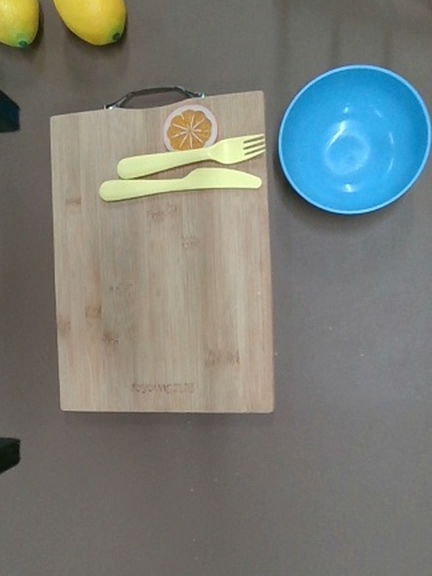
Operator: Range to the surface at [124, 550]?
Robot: About 56.6cm from the camera.
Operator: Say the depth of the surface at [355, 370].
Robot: Around 53.0cm.
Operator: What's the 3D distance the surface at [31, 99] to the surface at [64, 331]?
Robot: My estimate is 26.8cm.
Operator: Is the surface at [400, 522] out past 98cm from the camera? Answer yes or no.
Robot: No
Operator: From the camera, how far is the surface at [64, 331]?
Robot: That's 57.2cm.
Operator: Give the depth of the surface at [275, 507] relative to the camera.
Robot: Approximately 54.0cm.
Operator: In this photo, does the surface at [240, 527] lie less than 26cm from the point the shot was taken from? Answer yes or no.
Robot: No
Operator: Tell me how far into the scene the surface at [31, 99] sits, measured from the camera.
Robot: Its depth is about 59.5cm.
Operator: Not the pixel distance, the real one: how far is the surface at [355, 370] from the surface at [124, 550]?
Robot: roughly 32.8cm
